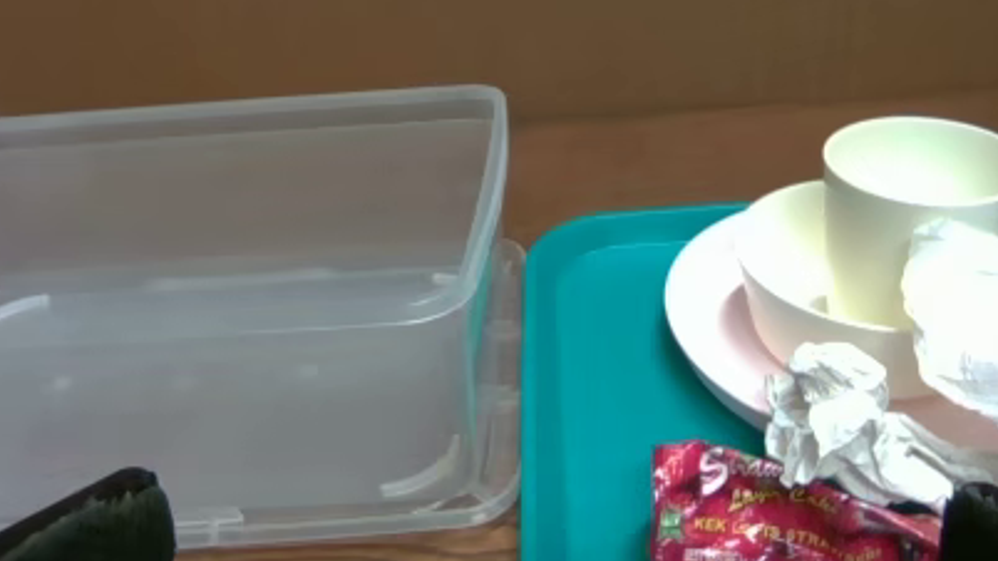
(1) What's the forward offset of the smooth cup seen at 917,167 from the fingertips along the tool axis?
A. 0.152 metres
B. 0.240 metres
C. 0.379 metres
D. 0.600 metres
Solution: B
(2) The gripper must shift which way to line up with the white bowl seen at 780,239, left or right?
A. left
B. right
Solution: B
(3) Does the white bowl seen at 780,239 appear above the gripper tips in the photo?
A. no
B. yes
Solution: B
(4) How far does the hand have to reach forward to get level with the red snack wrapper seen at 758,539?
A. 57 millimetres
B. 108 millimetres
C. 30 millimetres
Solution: B
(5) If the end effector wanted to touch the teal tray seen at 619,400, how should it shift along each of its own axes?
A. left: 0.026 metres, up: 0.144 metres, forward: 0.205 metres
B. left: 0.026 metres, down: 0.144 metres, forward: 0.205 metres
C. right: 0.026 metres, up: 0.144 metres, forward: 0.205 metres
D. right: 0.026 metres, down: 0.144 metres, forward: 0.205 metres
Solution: D
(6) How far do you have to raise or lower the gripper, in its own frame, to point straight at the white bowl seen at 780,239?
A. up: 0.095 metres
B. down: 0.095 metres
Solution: B
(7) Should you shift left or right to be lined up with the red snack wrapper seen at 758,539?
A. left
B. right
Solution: B
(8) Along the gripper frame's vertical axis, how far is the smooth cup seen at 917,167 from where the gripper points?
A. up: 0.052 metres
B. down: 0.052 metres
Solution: B
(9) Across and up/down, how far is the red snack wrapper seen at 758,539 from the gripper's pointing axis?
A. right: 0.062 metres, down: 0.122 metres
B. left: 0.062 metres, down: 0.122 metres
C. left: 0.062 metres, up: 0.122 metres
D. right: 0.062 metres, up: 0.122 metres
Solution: A
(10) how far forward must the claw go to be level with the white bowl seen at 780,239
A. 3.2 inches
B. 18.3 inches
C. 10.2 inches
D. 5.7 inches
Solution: C
